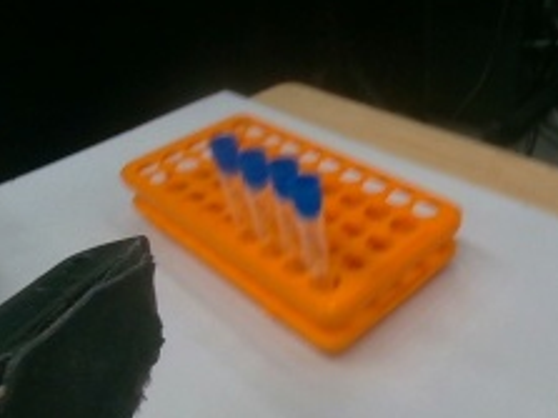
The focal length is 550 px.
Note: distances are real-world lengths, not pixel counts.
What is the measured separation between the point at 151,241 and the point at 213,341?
12.9cm

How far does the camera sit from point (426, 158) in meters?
0.52

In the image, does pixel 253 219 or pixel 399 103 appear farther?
pixel 399 103

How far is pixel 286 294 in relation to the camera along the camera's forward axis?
309 millimetres

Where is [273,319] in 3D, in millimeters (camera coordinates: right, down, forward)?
(-2, 70, 349)

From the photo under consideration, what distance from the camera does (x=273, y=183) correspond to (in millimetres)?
278

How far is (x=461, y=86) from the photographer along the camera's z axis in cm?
158.3

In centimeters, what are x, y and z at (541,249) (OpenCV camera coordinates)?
(18.5, 2.8, 36.0)

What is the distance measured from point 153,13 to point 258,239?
1.07 m

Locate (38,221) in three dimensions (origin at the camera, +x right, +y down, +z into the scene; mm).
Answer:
(-198, 11, 490)

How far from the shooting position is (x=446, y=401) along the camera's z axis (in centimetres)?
27.6

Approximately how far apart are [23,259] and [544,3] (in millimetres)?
1808

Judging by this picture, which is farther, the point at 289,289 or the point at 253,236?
the point at 253,236

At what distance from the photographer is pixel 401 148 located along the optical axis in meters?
0.54

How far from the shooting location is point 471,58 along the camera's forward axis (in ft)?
5.00

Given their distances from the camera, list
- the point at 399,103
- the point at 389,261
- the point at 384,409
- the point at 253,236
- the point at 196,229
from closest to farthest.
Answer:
the point at 384,409 → the point at 389,261 → the point at 253,236 → the point at 196,229 → the point at 399,103

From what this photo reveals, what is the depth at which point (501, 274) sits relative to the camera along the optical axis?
0.35m

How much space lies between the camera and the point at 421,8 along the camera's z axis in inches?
58.37

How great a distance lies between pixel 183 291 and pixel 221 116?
0.28 m

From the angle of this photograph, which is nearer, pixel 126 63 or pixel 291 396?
pixel 291 396

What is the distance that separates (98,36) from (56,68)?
116 mm

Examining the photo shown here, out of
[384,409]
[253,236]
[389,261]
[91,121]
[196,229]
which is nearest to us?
[384,409]

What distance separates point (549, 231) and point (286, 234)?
0.672ft
